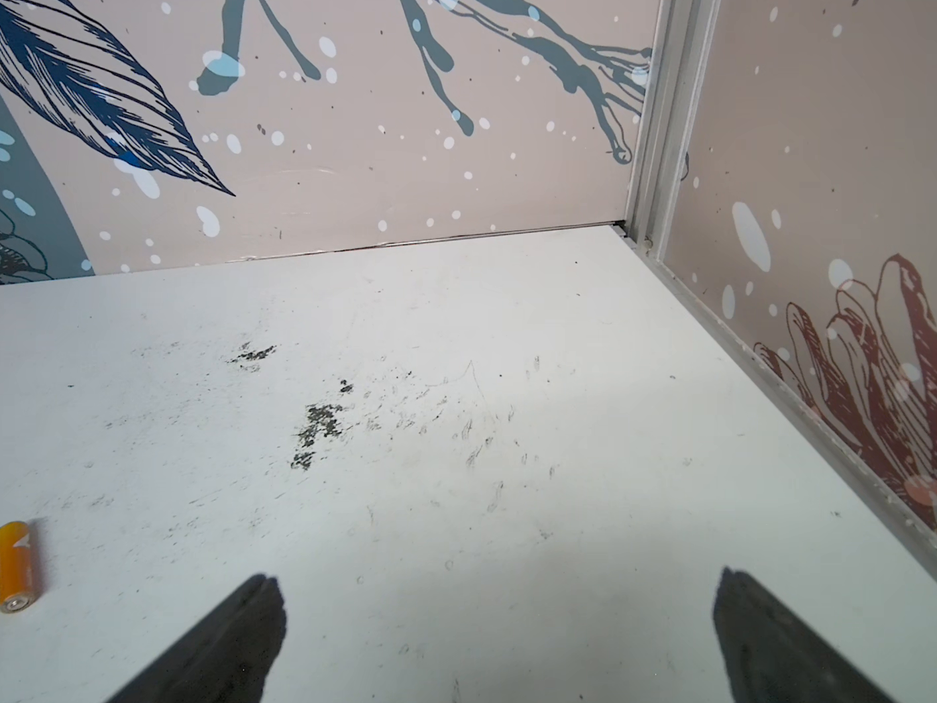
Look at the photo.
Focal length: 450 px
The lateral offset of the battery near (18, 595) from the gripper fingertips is 20 cm to the left.
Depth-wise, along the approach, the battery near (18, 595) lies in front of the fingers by 6 cm.
